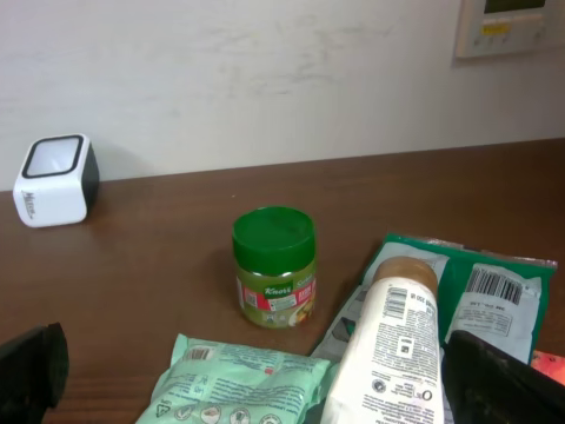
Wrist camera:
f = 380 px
the green-lidded jar seen at (x=273, y=231) distance to camera = 295 mm.
the green-lidded jar seen at (x=273, y=231) size along longest axis = 99 mm.
the green-lidded jar seen at (x=273, y=231) width estimate = 61 mm.
dist the green-lidded jar seen at (x=273, y=231) to the pale blue-green packet seen at (x=228, y=383) = 113 mm.
sensor-to-pale blue-green packet seen at (x=228, y=383) distance = 242 mm.
